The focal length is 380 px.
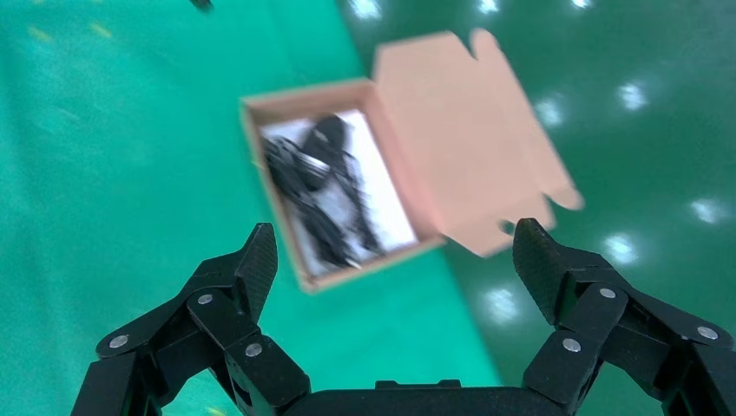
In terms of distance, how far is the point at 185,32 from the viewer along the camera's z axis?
518mm

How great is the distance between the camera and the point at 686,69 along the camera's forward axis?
25.46 inches

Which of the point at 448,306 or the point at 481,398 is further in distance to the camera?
the point at 448,306

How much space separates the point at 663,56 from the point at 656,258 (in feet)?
1.159

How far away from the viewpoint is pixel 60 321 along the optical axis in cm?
36.7

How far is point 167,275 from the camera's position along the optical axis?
41.3 centimetres

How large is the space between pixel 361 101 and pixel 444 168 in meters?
0.158

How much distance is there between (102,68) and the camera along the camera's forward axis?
18.25 inches

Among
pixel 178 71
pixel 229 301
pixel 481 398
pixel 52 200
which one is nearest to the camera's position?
pixel 481 398

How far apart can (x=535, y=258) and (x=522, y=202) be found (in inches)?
17.16

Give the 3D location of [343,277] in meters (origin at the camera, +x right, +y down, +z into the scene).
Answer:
(-0.032, 0.076, 0.442)

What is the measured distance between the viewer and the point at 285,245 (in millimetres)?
465

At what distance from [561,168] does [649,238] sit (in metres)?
0.187

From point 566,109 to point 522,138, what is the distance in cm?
12.7

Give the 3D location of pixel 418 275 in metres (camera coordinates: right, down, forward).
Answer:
(0.065, 0.086, 0.515)

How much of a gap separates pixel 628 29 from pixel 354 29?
18.89 inches

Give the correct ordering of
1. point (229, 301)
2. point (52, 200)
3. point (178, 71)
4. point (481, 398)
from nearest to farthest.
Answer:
point (481, 398), point (229, 301), point (52, 200), point (178, 71)

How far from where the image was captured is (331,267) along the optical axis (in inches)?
18.63

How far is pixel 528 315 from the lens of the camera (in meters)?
0.551

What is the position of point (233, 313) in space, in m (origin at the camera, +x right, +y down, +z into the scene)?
(-0.034, 0.025, 0.094)

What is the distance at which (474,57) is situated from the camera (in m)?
0.602

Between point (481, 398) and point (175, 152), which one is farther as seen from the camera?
point (175, 152)
